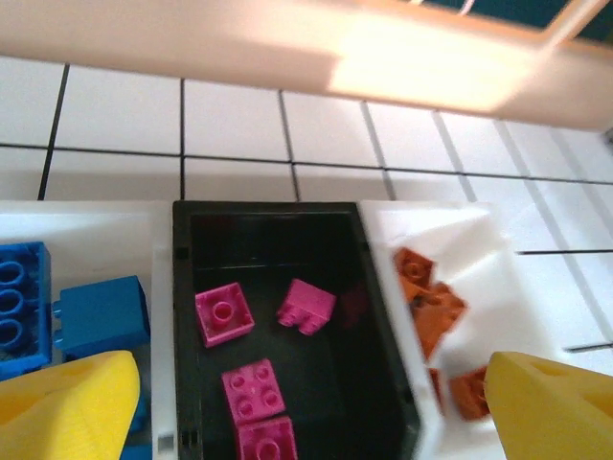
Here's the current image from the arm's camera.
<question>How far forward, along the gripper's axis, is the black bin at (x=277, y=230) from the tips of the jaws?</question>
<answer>About 156 millimetres</answer>
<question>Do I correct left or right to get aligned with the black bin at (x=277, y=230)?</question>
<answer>Left</answer>
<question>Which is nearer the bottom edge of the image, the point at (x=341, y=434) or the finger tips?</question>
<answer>The point at (x=341, y=434)</answer>
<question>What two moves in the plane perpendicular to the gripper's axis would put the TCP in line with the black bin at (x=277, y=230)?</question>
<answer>Left by 20 millimetres / down by 38 millimetres</answer>
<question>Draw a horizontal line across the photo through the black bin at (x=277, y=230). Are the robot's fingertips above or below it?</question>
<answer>Below</answer>
